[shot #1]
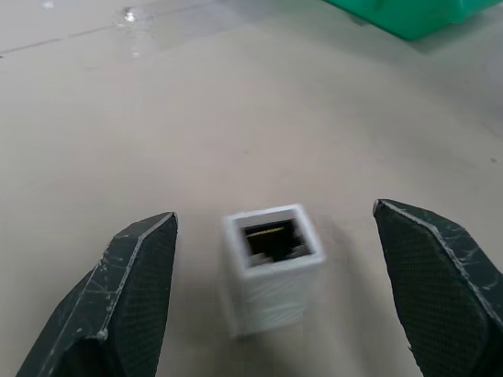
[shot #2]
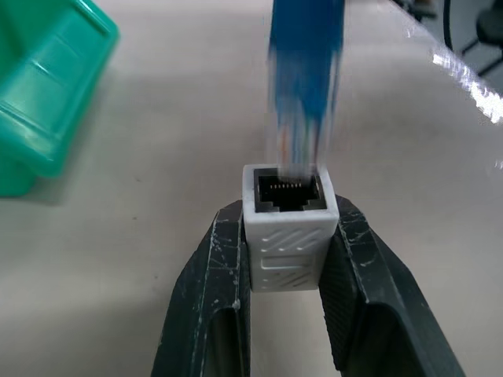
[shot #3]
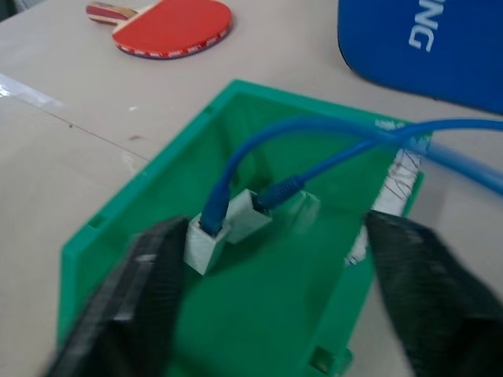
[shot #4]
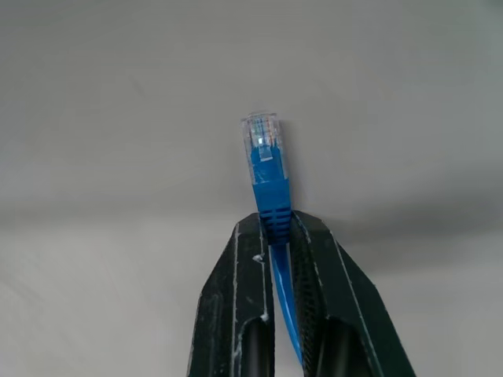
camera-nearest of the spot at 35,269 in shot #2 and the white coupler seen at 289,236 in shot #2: white coupler seen at 289,236 in shot #2
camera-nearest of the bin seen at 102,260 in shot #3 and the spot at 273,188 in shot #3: bin seen at 102,260 in shot #3
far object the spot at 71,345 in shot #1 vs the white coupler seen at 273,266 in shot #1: white coupler seen at 273,266 in shot #1
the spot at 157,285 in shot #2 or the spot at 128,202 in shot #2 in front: spot at 157,285 in shot #2
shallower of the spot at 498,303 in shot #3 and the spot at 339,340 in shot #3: spot at 498,303 in shot #3
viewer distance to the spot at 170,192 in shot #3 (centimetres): 17
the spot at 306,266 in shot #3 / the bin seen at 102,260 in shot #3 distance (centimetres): 11
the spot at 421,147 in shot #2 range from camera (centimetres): 16
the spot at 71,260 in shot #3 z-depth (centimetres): 13
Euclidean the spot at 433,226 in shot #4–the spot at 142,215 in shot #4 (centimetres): 10
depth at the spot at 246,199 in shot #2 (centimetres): 7
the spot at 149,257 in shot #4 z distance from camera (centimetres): 11
